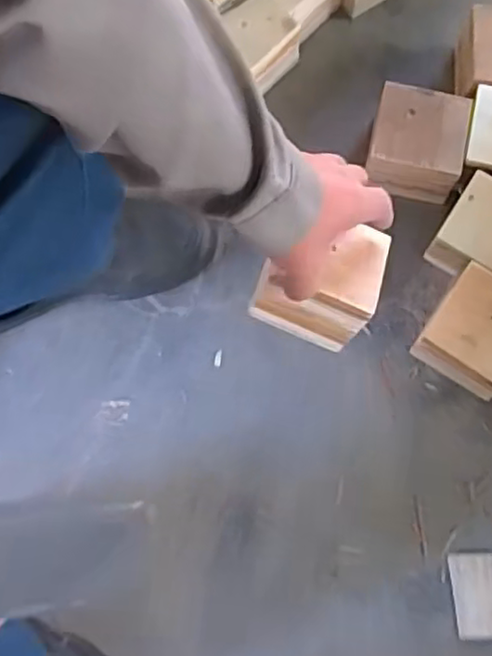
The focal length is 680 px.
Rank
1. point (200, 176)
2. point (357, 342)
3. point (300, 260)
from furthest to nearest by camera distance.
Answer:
point (357, 342) > point (300, 260) > point (200, 176)

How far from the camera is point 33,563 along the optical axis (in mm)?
262

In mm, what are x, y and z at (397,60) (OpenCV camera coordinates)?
(176, -311, 753)

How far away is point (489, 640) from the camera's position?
0.650 meters

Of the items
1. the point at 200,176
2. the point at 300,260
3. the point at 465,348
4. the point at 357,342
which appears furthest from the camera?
the point at 357,342

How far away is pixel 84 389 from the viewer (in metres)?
0.699

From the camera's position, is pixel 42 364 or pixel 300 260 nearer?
pixel 300 260

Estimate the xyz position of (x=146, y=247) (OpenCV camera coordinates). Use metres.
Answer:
(-0.097, -0.080, 0.669)

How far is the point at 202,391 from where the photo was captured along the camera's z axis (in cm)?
69.1

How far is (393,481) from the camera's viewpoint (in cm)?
66.2

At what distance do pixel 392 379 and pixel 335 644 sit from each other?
24.8cm

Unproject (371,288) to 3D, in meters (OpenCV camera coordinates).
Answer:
(0.109, -0.035, 0.583)

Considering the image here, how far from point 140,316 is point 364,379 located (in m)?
0.237

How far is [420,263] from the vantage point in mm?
715

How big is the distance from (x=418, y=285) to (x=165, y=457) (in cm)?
31.1

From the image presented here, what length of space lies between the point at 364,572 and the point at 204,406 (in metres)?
0.216

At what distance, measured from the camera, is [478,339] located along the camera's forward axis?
24.44 inches

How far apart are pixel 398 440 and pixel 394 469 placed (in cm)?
2.9

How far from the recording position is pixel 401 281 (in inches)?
27.91

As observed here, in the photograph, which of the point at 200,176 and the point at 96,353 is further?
the point at 96,353

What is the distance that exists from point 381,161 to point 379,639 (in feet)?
1.492

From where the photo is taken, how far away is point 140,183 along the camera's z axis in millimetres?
438

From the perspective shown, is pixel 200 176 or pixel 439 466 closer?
pixel 200 176
